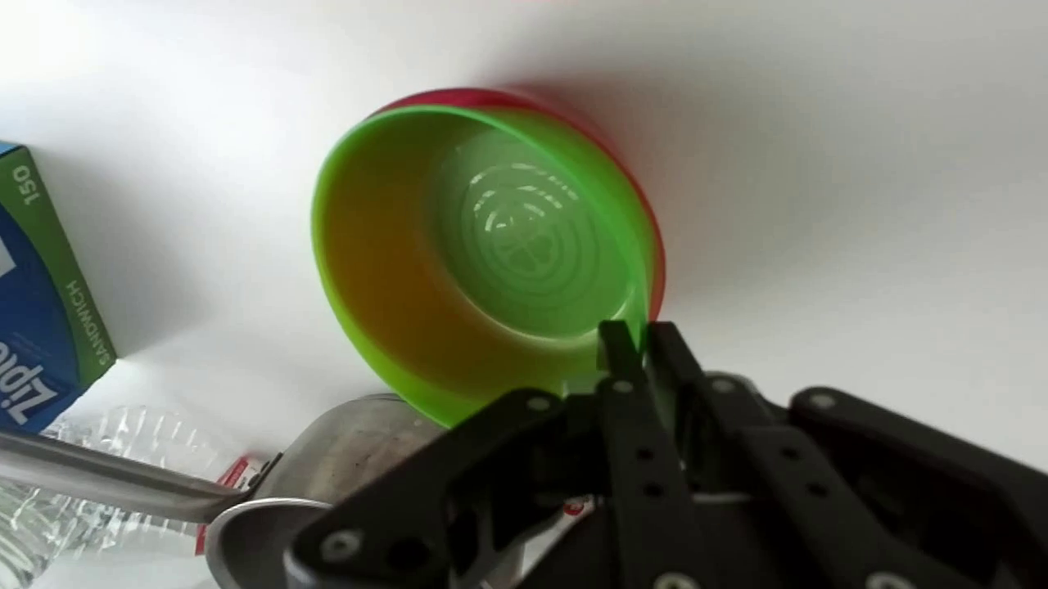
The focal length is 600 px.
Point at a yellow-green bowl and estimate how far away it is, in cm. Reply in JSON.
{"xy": [483, 261], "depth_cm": 24.1}
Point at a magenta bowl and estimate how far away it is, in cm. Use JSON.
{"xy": [496, 98], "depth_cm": 17.6}
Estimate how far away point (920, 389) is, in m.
0.24
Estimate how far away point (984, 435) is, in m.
0.25
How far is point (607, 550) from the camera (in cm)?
8.5
